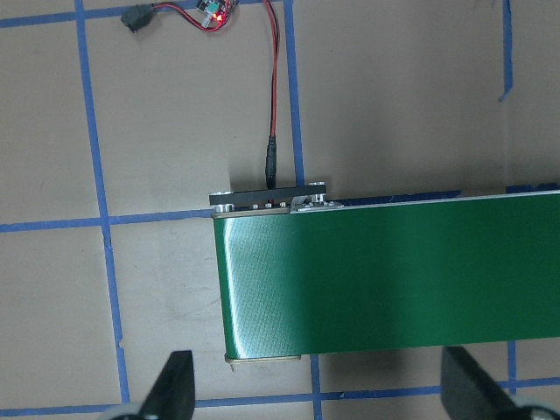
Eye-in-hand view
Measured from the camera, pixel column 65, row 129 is 480 millimetres away.
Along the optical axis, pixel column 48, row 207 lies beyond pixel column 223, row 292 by 67 millimetres.
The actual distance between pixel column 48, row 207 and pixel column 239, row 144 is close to 244 millimetres.
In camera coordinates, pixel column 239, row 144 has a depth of 477 millimetres.
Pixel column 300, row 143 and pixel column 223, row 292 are 191 millimetres apart.
